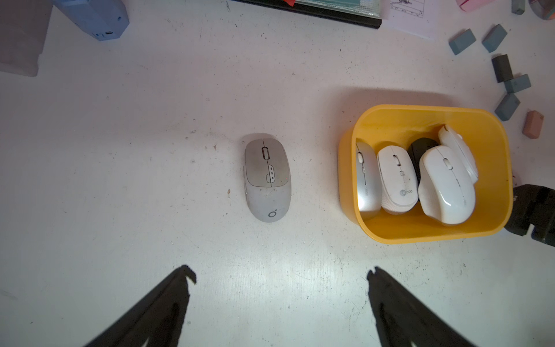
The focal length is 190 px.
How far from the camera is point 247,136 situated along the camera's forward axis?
0.282 m

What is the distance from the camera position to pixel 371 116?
264 mm

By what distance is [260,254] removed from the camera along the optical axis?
0.906ft

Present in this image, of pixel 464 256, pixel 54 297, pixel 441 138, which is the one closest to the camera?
pixel 54 297

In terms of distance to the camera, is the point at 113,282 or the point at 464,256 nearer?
the point at 113,282

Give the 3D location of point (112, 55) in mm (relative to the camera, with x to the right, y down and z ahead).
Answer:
(-222, -145, 259)

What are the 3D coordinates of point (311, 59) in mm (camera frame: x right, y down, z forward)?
(53, -163, 304)

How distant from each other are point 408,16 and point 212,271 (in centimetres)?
49.7

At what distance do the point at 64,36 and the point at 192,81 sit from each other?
165 millimetres

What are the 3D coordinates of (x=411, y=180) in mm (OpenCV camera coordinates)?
(198, 14, 288)

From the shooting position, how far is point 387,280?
0.082 meters

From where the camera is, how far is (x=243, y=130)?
0.281 m

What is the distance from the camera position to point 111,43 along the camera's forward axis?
0.260 metres

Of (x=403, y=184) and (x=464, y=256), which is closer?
(x=403, y=184)

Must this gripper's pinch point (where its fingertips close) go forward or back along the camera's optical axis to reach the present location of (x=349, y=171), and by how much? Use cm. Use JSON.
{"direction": "forward", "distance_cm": 16.0}

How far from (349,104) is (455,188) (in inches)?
7.06

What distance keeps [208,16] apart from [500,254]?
605 mm

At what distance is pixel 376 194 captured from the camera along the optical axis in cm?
28.4

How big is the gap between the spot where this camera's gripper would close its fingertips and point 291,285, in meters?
0.214

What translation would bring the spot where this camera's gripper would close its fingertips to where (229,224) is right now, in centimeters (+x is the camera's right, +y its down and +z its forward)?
(-6.7, 2.0, 17.6)

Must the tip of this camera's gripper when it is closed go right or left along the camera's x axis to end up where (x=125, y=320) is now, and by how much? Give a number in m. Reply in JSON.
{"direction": "left", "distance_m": 0.051}

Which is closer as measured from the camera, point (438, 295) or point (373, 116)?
point (373, 116)

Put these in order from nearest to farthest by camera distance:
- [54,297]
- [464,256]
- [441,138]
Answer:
[54,297]
[441,138]
[464,256]

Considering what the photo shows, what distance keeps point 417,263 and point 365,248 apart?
96mm

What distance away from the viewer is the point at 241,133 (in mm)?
281

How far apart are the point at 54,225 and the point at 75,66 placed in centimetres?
19.0

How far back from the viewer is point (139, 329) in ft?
0.209
